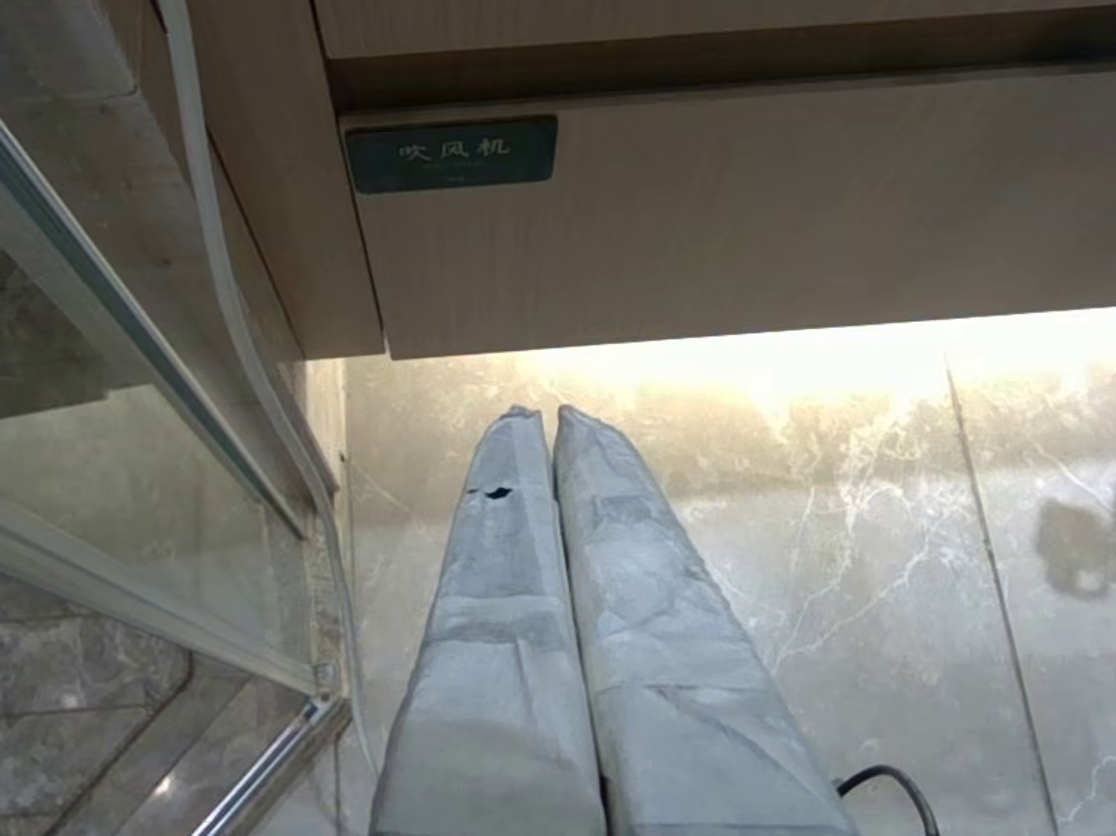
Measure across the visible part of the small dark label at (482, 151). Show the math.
Real span ≈ 10.2 cm
Edge pixels: (348, 162), (556, 146)
Span in pixels = √((556 − 348)² + (162 − 146)²) = 209 px
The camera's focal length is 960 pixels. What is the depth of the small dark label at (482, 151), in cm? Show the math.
Distance = focal length × real span / span in pixels = 960 × 10.2 / 209 = 46.9 cm
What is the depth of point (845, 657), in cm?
85.4
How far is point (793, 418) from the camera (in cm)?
91.5
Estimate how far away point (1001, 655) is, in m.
0.849
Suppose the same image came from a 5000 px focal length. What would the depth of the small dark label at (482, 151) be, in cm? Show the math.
Distance = focal length × real span / span in pixels = 5000 × 10.2 / 209 = 244.0 cm
